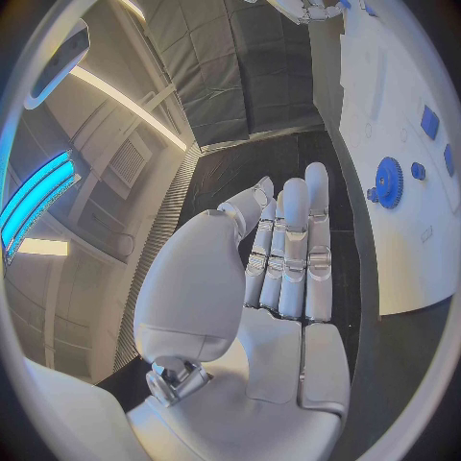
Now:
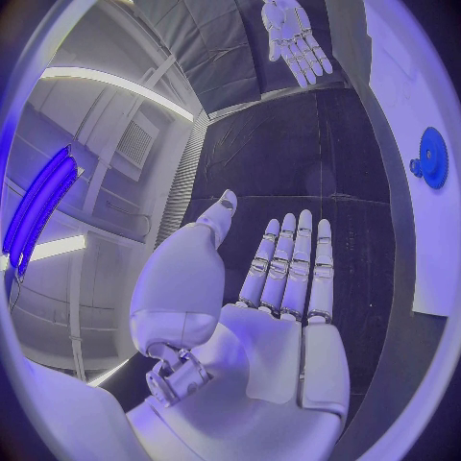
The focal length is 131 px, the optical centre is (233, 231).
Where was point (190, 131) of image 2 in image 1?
[182, 160]
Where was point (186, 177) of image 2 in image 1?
[174, 203]
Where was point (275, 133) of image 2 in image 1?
[259, 171]
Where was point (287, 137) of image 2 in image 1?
[270, 175]
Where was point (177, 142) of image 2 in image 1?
[167, 169]
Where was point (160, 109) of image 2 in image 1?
[155, 134]
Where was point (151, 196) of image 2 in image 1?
[137, 217]
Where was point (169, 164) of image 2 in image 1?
[158, 189]
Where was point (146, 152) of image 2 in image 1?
[137, 172]
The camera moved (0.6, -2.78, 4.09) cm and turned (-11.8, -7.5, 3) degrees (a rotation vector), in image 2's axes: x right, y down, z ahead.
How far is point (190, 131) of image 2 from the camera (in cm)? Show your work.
In image 1: (182, 160)
Lens distortion: too large to triangulate
Depth ≈ 139.6 cm
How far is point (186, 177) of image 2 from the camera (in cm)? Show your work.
In image 1: (174, 203)
Lens distortion: too large to triangulate
Depth ≈ 115.4 cm
